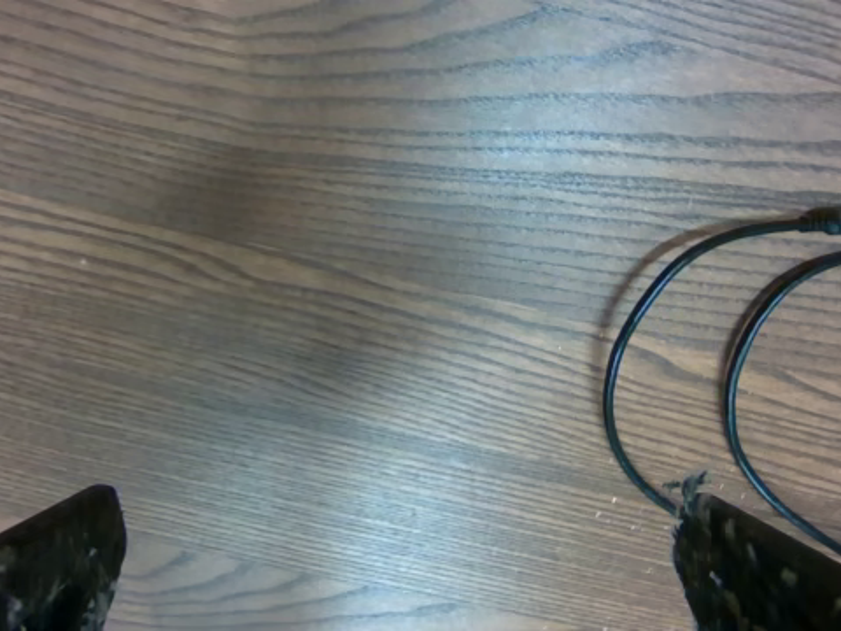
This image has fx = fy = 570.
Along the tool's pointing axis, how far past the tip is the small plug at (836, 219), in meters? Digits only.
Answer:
0.168
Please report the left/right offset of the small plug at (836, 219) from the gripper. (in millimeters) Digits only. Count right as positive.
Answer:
+187
